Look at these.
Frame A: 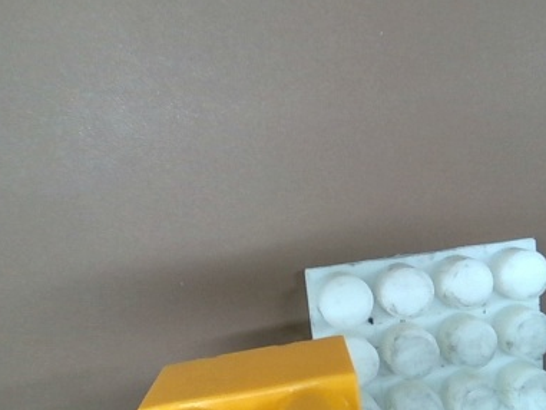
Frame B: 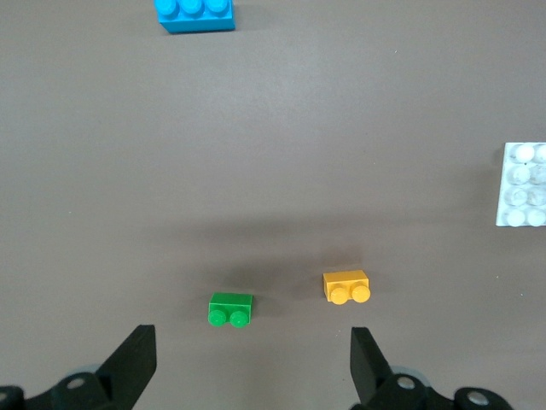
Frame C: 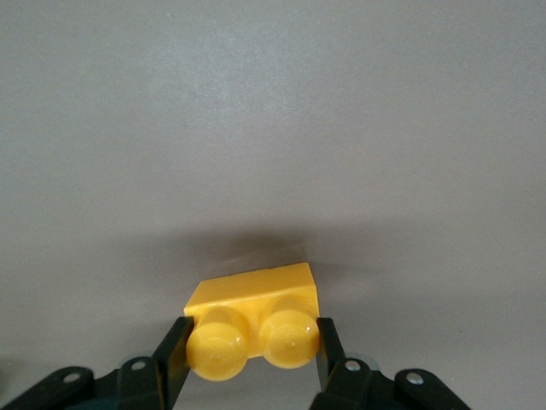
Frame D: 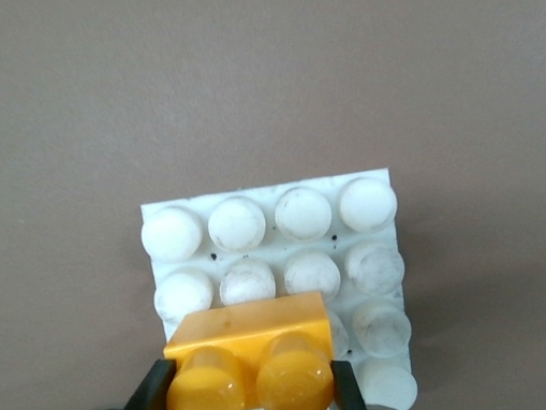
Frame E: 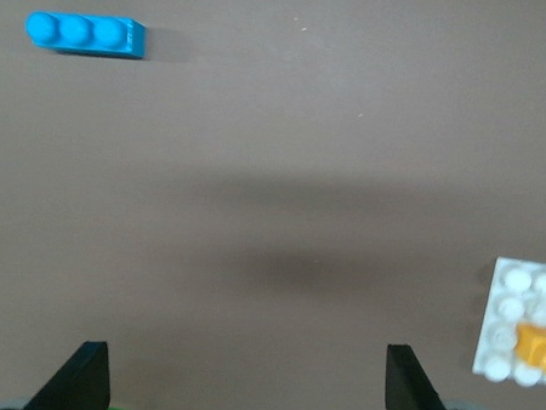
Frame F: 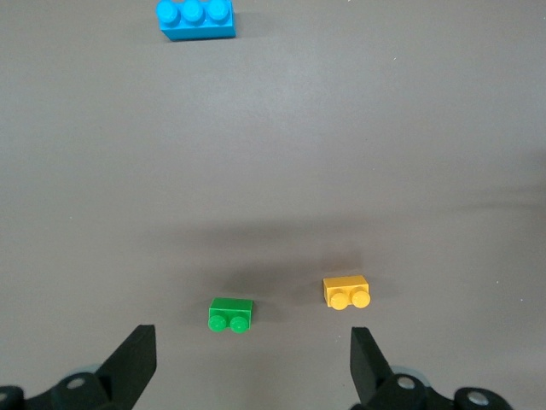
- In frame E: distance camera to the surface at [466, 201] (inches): 18.7
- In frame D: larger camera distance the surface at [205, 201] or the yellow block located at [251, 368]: surface at [205, 201]
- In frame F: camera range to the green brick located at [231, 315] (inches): 19.2
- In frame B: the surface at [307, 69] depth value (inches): 18.3
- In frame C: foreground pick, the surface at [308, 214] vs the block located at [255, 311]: block located at [255, 311]
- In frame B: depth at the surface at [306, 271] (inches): 20.5
